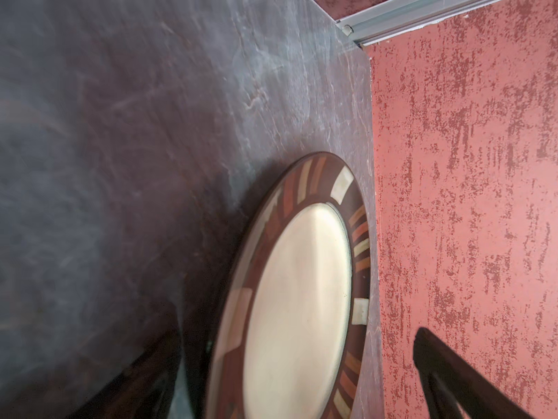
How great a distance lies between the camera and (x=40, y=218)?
7.0cm

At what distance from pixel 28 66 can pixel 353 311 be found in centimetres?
26.5

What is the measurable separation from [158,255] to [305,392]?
0.497 feet

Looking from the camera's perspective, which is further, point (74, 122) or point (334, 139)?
point (334, 139)

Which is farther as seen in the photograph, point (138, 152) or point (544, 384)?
point (544, 384)

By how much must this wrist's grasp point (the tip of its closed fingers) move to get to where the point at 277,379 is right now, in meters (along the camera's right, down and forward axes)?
(-0.007, 0.047, 0.051)

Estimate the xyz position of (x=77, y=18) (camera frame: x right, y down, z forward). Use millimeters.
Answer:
(-60, -53, 75)

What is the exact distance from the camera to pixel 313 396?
7.23 inches

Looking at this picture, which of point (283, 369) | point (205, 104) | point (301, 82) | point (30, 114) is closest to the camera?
point (30, 114)

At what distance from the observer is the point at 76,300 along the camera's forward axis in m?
0.076

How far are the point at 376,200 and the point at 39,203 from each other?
42.4 centimetres

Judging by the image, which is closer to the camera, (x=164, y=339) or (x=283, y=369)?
(x=164, y=339)

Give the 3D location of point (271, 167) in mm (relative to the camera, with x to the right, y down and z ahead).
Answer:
(-4, -25, 152)

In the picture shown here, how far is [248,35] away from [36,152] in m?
0.111

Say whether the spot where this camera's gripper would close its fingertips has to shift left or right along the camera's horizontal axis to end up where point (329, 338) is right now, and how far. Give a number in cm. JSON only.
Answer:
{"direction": "right", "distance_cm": 3.9}

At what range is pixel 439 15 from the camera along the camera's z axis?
297 millimetres

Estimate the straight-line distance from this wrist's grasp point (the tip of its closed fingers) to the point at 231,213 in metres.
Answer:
0.065

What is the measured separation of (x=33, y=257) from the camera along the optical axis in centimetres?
6.9

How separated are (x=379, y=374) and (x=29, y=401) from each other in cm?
51.4

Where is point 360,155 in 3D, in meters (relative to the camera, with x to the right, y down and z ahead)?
(0.110, -0.068, 0.310)

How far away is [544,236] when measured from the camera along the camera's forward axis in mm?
293

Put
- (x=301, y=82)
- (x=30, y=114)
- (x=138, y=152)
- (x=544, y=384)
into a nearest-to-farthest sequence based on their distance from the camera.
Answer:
(x=30, y=114) → (x=138, y=152) → (x=301, y=82) → (x=544, y=384)

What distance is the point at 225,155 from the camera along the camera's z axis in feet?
0.396

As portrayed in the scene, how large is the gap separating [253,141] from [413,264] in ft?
1.289

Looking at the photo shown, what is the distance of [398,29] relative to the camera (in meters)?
0.327

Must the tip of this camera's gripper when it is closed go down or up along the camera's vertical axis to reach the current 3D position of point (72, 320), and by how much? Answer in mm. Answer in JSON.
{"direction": "up", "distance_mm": 19}

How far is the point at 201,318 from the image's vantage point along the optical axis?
0.110 metres
